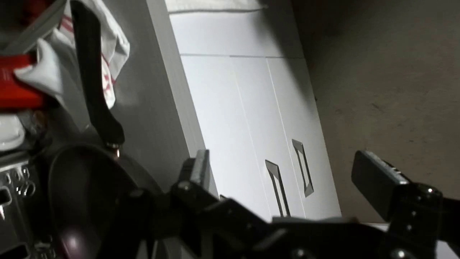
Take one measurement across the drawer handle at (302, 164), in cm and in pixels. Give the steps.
Physical size ≈ 18.2 cm
Edges: (297, 140), (309, 194)
Size in the image = sqrt((309 - 297)^2 + (194 - 140)^2) = 55 px
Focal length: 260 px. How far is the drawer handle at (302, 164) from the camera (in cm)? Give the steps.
Depth = focal length * physical size / size in the image = 260 * 18.2 / 55 = 86.0 cm
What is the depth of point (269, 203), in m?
0.677
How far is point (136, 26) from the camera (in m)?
0.364
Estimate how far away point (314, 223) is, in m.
0.097
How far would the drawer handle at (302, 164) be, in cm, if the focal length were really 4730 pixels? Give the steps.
Depth = focal length * physical size / size in the image = 4730 * 18.2 / 55 = 1565.2 cm
